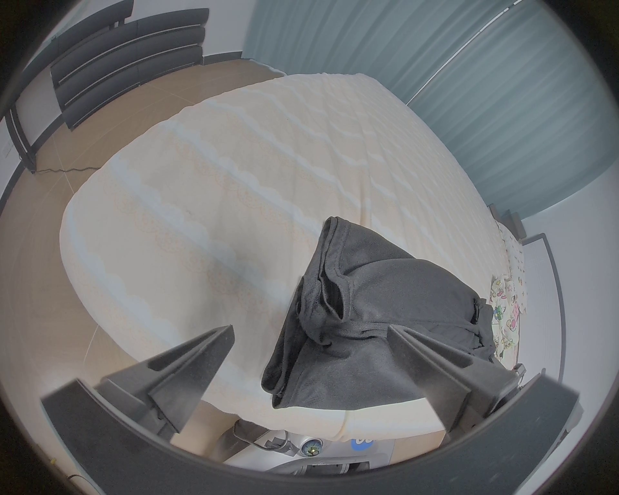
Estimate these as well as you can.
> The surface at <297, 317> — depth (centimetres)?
That's 13.4 centimetres.
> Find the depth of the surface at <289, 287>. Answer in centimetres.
14.2 centimetres, roughly.
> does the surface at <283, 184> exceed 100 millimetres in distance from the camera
Yes
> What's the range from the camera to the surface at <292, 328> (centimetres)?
It's roughly 12.9 centimetres from the lens.
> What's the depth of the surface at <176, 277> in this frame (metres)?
About 0.109 metres from the camera.
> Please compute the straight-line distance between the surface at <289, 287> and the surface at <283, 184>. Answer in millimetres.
About 109 millimetres.
